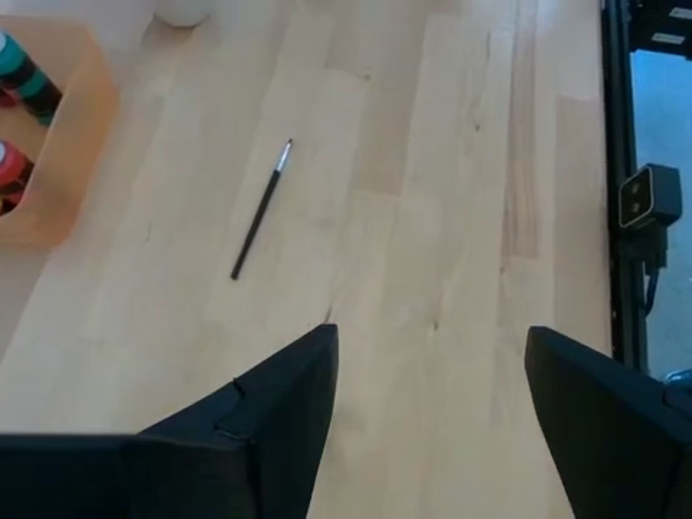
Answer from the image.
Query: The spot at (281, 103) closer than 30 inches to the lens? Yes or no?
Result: yes
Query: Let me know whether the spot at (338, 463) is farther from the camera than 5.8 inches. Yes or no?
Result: yes
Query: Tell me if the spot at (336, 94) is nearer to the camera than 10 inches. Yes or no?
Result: no
